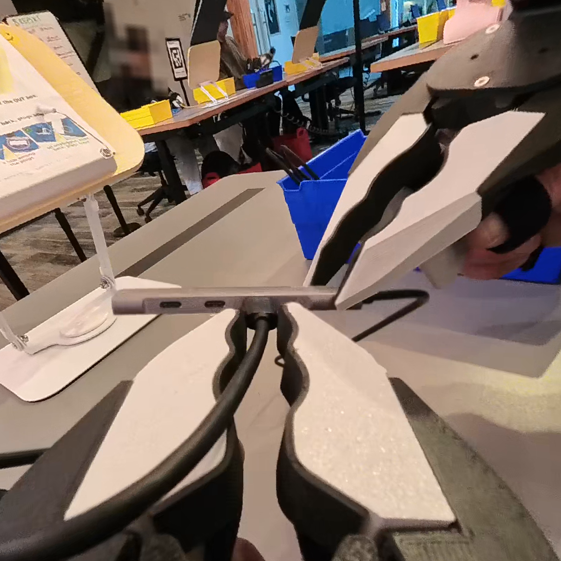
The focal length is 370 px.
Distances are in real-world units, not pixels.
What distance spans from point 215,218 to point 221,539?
61.4cm

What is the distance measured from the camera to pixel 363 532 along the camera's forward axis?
56 mm

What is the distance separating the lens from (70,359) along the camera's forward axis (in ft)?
1.315

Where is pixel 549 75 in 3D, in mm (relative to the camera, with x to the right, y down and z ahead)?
(101, -74, 164)

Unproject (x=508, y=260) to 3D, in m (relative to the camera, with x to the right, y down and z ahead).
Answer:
(0.127, -0.007, 0.222)

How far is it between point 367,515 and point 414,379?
0.245 metres

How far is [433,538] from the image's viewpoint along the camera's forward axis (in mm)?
55

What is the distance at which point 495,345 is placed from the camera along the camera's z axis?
0.982 feet

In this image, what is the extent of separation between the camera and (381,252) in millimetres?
157

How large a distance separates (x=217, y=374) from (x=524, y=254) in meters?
0.202

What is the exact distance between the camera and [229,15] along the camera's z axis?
2.726m

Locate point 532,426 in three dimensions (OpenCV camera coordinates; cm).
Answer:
(15.7, 9.5, 23.0)

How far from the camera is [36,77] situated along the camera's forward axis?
0.456m

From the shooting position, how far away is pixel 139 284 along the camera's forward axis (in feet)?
1.770

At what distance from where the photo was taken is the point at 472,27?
1620mm

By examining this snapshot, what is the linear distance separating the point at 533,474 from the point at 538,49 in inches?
8.17
